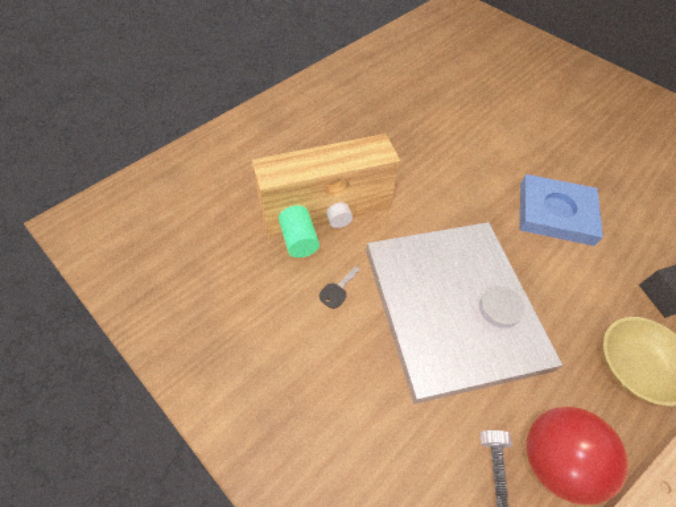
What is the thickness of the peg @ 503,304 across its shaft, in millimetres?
39 millimeters

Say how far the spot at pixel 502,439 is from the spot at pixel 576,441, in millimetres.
55 millimeters

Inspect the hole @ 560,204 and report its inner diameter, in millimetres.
36 millimeters

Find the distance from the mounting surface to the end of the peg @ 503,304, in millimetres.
9 millimeters

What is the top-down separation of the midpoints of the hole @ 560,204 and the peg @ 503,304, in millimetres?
159 millimeters

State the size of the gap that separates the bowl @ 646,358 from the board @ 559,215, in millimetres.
94 millimeters

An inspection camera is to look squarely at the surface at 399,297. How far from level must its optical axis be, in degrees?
90°

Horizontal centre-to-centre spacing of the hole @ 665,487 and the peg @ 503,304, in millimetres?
177 millimeters

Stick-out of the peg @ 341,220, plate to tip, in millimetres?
14 millimeters

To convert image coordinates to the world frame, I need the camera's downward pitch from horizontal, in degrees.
57°

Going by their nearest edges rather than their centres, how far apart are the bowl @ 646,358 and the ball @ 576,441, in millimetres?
53 millimeters

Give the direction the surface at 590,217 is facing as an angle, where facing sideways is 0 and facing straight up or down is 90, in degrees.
90°

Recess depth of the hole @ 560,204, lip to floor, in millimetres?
9 millimeters

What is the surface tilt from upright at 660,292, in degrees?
0°

